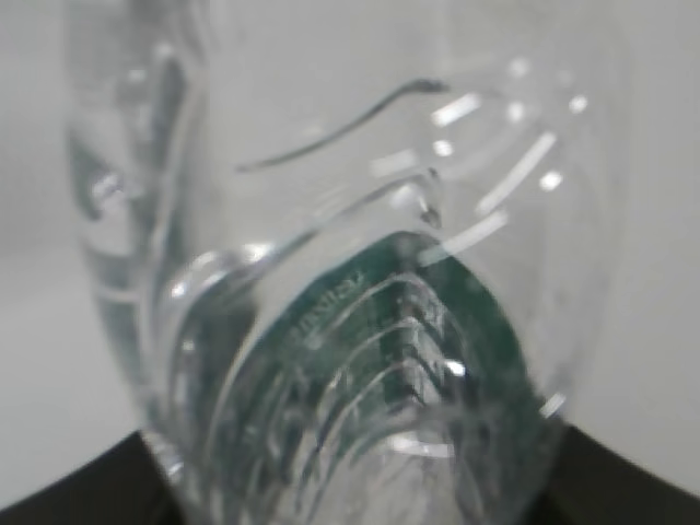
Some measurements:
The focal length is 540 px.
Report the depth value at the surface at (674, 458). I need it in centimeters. 31.6 cm
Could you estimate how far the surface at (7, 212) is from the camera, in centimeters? 27.1 cm
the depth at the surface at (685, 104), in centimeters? 36.1 cm
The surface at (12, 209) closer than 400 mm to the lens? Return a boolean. true
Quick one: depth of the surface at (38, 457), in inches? 12.5 in
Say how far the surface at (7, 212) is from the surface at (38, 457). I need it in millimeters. 149 mm
